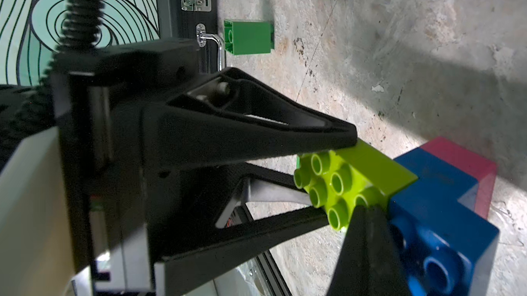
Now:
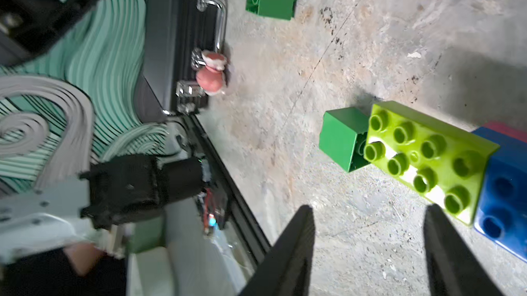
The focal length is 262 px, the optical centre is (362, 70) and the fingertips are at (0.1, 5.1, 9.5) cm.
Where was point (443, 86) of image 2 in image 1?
[408, 124]
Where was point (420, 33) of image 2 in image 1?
[380, 64]
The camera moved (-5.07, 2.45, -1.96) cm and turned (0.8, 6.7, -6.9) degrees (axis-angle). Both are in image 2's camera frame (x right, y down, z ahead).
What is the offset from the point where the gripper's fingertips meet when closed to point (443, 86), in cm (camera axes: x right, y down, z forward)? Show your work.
In image 1: (408, 124)
Lens distortion: small
With the camera's turn undone = (408, 124) rotated by (-0.8, -6.7, 6.9) degrees = (370, 130)
Parallax in x = 370 - 443 = -73 px
Pixels from centre = 370 - 362 = 8 px
Depth = (focal length * move right - pixels from centre * move ahead) / parallax = (262 * (-5.07) - 8 * (-1.96)) / (-73) = (-1328.34 - (-15.68)) / (-73) = -1312.66 / (-73) = 18.0 cm
Right of the camera = (x - centre x) * depth / focal length = (443 - 362) * 18.0 / 262 = 5.6 cm
Down from the camera = (y - centre y) * depth / focal length = (86 - 70) * 18.0 / 262 = 1.1 cm
Offset = (right, down, depth) - fingertips = (5.6, 1.1, 18.0) - (0.1, 5.1, 9.5) = (5.5, -4.0, 8.5) cm
Between the fingers? no
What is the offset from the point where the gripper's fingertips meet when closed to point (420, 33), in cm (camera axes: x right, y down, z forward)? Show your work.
In image 1: (380, 64)
Lens distortion: small
With the camera's turn undone = (380, 64) rotated by (-0.8, -6.7, 6.9) degrees = (350, 68)
Parallax in x = 350 - 420 = -70 px
Pixels from centre = 350 - 362 = -12 px
Depth = (focal length * move right - pixels from centre * move ahead) / parallax = (262 * (-5.07) - (-12) * (-1.96)) / (-70) = (-1328.34 - 23.52) / (-70) = -1351.86 / (-70) = 19.3 cm
Right of the camera: about 4.3 cm
Down from the camera: about -2.5 cm
Offset = (right, down, depth) - fingertips = (4.3, -2.5, 19.3) - (0.1, 5.1, 9.5) = (4.2, -7.6, 9.8) cm
Between the fingers? no
